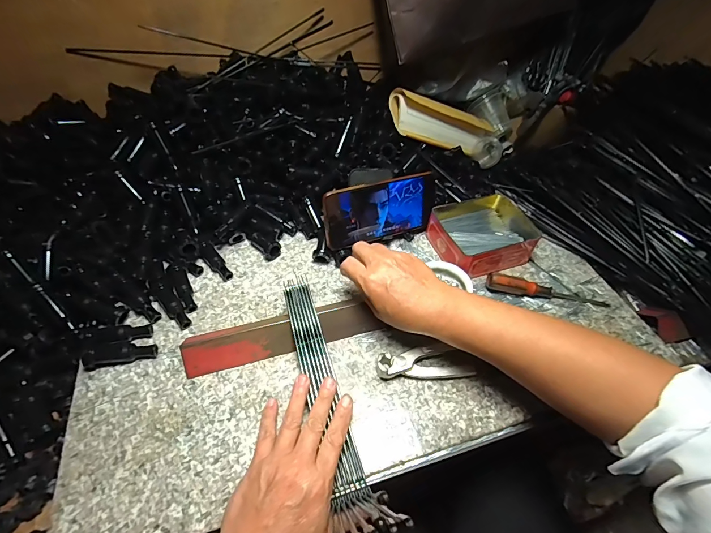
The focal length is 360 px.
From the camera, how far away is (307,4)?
1.825 feet

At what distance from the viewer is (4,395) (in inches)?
13.53

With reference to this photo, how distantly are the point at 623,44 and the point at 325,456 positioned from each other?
940 mm

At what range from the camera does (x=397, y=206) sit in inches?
19.25

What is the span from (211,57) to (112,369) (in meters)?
0.483

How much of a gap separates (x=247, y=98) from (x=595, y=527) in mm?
1264

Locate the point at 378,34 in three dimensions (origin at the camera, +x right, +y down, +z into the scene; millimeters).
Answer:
(40, -402, 619)

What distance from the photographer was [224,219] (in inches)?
19.71

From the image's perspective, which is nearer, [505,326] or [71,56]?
[505,326]

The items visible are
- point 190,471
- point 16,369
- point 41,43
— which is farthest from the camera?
point 41,43

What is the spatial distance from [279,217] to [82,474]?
35.6 centimetres

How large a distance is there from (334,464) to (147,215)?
38.7 centimetres

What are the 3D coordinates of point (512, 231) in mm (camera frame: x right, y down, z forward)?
(230, -52, 526)

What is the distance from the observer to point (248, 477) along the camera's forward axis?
29.4cm

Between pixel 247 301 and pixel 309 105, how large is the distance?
12.34 inches

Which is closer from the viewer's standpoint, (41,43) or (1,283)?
(1,283)

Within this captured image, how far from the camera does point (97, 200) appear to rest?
1.602ft

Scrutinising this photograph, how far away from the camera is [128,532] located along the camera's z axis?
288 millimetres

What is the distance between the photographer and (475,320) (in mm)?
328

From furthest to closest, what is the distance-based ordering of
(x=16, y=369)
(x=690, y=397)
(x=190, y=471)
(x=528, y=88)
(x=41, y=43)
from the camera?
(x=528, y=88) > (x=41, y=43) > (x=16, y=369) > (x=190, y=471) > (x=690, y=397)

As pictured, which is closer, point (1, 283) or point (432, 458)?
point (432, 458)

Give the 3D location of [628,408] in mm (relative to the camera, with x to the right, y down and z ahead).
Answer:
(202, 105, 265)

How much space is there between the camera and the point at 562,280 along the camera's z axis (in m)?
0.482
